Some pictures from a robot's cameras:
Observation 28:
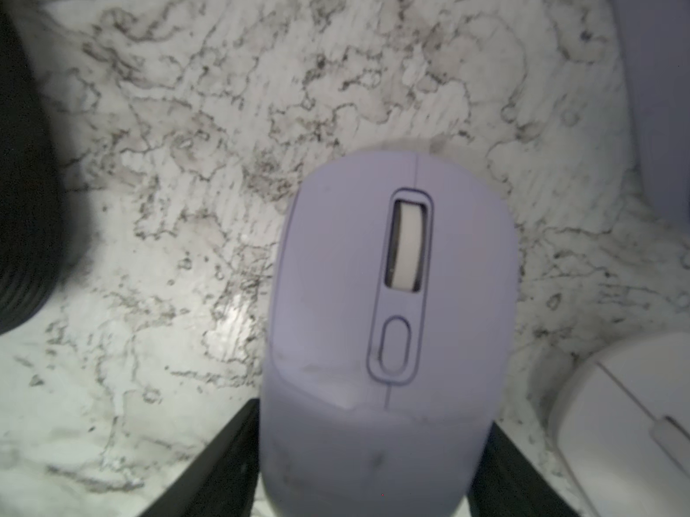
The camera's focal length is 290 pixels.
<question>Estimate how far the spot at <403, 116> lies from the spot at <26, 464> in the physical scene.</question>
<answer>0.17m</answer>
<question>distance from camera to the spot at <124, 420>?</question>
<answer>0.10m</answer>
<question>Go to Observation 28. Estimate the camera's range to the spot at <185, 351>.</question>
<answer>0.10m</answer>
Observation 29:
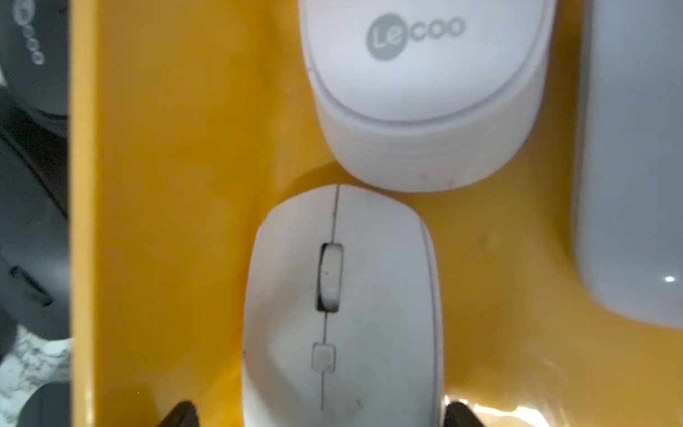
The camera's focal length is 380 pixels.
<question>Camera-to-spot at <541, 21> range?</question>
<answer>0.08m</answer>
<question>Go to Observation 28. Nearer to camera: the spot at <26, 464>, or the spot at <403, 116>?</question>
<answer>the spot at <403, 116></answer>
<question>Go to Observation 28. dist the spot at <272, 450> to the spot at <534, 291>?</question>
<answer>0.09m</answer>
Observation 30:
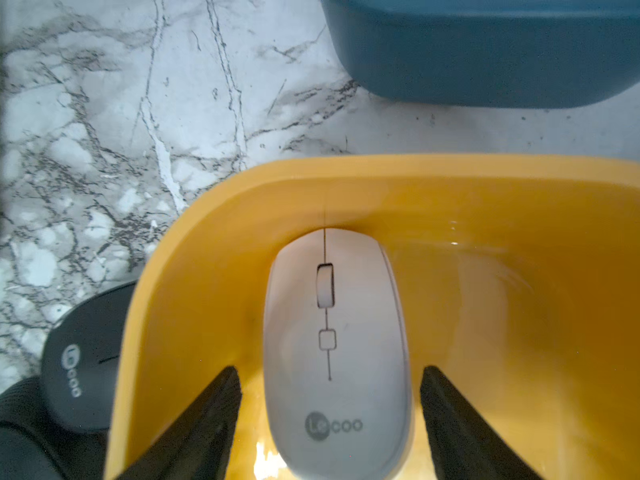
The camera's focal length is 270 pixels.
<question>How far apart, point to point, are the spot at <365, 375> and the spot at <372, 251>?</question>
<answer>0.04m</answer>
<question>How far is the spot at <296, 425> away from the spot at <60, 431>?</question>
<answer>0.12m</answer>
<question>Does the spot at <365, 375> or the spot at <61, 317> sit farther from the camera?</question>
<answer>the spot at <61, 317></answer>
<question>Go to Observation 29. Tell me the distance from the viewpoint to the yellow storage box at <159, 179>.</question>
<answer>0.08m</answer>
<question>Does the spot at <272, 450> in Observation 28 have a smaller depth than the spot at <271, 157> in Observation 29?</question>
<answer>yep</answer>
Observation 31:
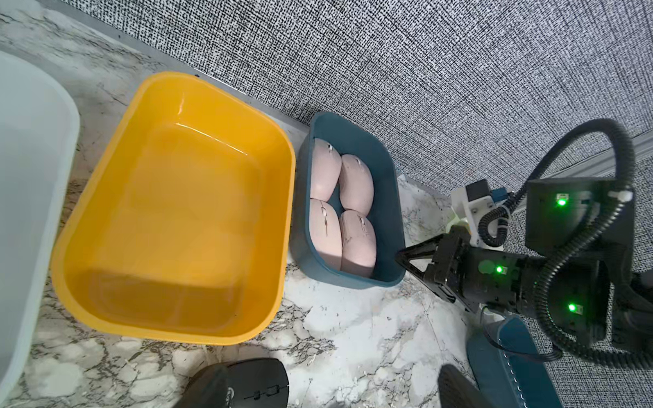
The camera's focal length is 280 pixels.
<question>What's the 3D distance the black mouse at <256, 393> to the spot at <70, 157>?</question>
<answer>0.23m</answer>
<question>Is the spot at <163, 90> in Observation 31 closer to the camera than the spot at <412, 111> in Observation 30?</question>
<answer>nope</answer>
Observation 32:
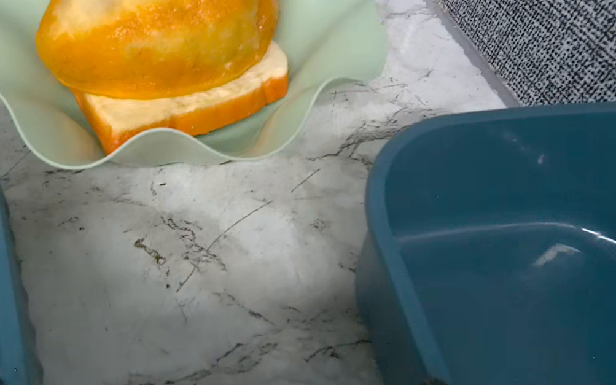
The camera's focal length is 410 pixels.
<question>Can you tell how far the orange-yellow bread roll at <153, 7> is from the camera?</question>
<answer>0.18m</answer>
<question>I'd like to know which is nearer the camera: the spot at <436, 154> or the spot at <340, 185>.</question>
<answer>the spot at <436, 154></answer>
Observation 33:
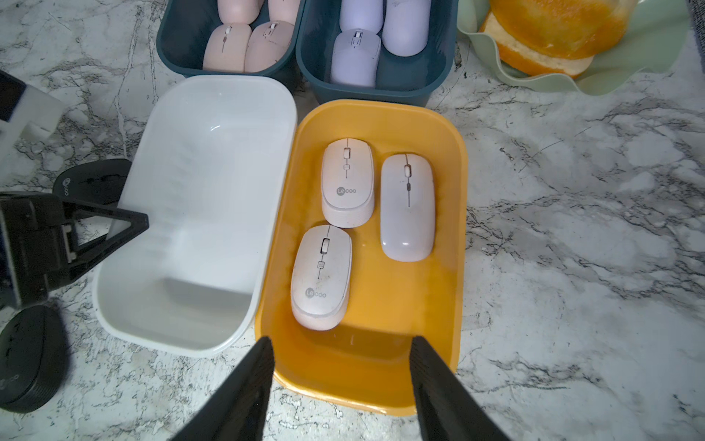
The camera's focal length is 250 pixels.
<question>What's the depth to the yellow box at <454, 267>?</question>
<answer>0.20m</answer>
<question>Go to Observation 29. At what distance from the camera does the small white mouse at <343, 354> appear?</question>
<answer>0.09m</answer>
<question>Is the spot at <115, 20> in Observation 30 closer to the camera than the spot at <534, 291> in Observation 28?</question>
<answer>nope</answer>
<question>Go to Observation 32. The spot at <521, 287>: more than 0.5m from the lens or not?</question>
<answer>nope</answer>
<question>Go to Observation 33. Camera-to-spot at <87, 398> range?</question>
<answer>0.26m</answer>
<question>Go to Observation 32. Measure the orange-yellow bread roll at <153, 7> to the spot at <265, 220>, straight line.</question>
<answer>0.11m</answer>
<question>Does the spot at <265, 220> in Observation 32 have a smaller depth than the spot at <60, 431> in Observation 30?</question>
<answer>nope</answer>
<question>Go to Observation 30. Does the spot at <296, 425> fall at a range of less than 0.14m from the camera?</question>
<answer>yep</answer>
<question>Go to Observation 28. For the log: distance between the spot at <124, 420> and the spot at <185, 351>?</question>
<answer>0.03m</answer>
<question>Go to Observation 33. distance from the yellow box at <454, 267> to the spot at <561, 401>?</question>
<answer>0.17m</answer>
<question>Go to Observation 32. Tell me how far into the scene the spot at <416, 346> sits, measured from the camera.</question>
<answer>0.12m</answer>
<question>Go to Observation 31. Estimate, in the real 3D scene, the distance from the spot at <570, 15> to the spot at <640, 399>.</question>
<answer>0.65m</answer>
